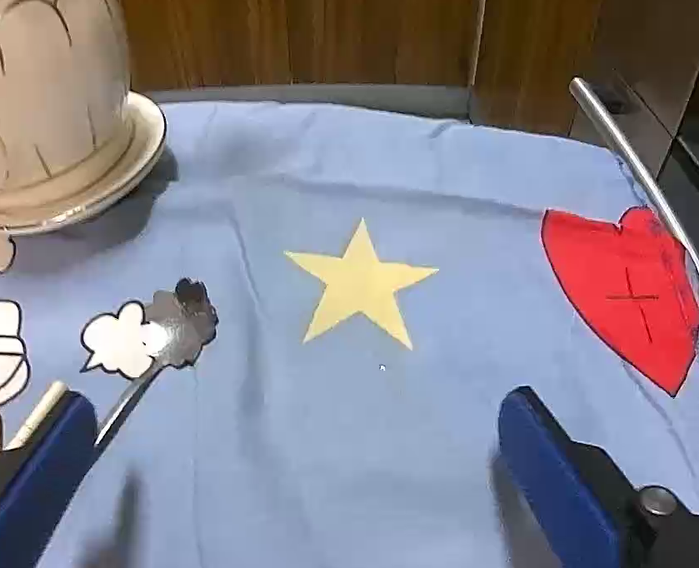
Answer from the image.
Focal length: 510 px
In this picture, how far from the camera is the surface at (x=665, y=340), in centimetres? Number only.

15.9

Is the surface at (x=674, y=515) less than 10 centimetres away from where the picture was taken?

Yes

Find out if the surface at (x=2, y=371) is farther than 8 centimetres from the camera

Yes

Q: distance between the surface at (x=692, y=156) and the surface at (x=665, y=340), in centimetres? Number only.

32.7

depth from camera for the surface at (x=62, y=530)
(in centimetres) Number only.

11.4

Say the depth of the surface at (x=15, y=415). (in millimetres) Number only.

136

